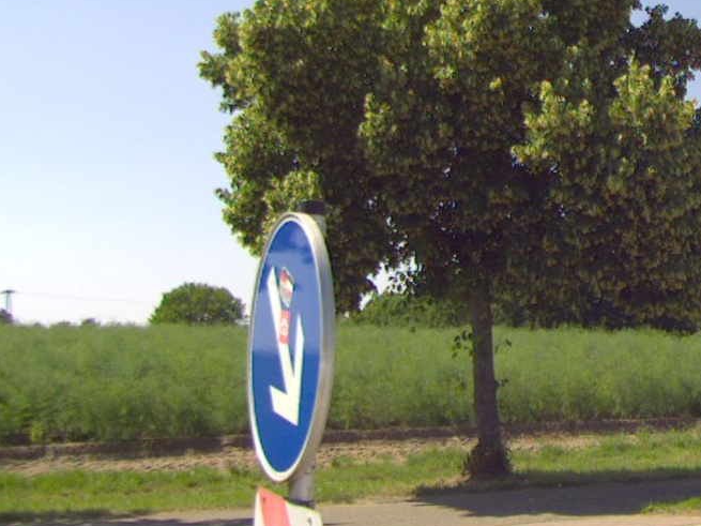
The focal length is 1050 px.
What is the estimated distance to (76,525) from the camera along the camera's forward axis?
10469 mm

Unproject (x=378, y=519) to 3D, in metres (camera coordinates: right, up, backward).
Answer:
(0.28, -2.35, -10.12)

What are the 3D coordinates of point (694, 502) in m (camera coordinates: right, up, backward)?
(3.12, -2.11, -9.17)

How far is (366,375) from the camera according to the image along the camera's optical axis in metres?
20.1

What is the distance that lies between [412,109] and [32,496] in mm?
6451

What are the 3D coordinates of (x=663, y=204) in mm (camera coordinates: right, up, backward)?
(3297, 622, -10854)

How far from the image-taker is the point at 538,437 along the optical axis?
1816 cm

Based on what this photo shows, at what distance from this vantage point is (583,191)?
1106cm

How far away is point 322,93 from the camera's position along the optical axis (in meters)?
12.7

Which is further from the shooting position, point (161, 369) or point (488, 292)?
point (161, 369)

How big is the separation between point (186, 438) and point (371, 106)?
340 inches

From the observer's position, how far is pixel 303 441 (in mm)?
2326

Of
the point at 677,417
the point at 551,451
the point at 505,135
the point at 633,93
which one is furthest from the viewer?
the point at 677,417

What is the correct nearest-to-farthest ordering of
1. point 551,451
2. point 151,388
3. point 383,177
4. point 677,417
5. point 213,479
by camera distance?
point 383,177
point 213,479
point 551,451
point 151,388
point 677,417

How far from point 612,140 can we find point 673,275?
75.8 inches

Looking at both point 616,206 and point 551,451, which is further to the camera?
point 551,451

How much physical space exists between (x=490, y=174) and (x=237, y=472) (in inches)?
243

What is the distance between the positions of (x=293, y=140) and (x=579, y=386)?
10.3 metres

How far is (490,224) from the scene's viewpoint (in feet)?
48.0

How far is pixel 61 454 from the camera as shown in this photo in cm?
1797

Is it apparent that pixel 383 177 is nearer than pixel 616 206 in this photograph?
No

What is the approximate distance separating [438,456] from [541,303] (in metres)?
4.18

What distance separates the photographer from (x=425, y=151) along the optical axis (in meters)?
12.2
